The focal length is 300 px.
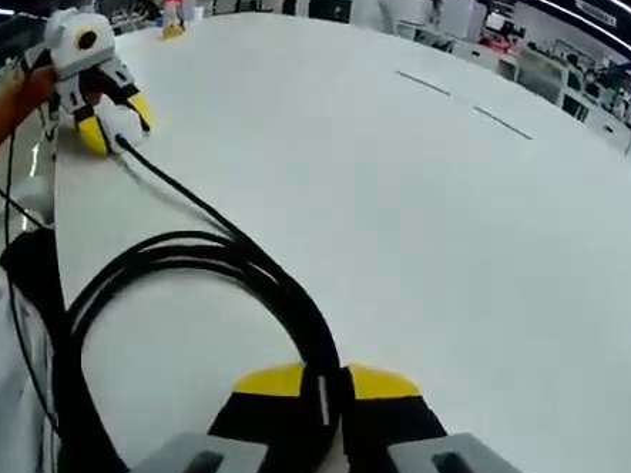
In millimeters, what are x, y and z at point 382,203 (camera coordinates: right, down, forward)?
(48, -24, 213)

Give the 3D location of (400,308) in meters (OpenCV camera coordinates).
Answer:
(0.045, 0.038, 0.152)

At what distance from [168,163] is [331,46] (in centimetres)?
62.7

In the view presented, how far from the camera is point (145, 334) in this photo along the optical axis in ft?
0.417

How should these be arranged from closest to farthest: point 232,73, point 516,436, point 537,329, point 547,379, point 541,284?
point 516,436 < point 547,379 < point 537,329 < point 541,284 < point 232,73

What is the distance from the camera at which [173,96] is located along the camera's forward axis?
34.8 cm

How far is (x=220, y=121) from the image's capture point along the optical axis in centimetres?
28.8

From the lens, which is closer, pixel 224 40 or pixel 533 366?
pixel 533 366

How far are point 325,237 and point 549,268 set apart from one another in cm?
17.6

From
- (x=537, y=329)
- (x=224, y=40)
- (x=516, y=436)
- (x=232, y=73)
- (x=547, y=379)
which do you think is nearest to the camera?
(x=516, y=436)

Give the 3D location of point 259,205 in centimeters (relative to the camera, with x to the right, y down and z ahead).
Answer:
(-3.7, -2.1, 20.0)

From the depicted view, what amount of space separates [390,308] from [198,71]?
494mm

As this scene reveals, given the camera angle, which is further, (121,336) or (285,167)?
(285,167)

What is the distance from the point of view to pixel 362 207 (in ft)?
0.679

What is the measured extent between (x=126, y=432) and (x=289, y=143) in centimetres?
24.9

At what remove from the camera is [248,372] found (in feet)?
0.401

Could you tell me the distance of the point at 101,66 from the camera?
23.8 centimetres

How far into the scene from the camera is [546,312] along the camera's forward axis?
15.2 cm

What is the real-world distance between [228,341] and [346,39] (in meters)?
0.945

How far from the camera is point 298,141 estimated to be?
10.46 inches

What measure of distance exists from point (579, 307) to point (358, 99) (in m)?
0.346

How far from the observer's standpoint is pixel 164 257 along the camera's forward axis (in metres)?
0.157

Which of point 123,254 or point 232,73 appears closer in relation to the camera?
point 123,254
